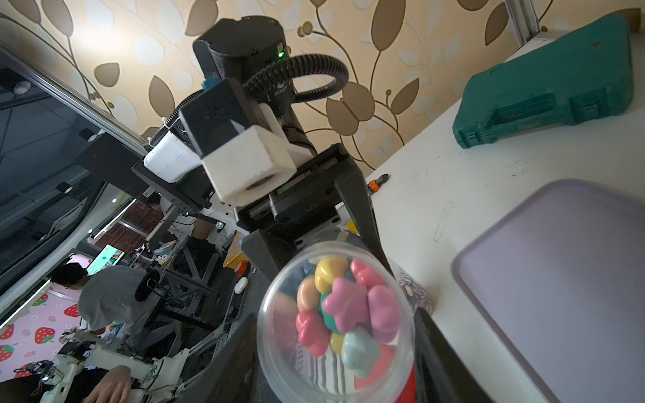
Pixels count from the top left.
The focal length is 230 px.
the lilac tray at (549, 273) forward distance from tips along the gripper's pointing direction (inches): 6.2
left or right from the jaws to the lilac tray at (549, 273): right
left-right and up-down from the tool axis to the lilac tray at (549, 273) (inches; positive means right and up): (11.1, -4.9)
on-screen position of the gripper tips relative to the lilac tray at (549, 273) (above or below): below
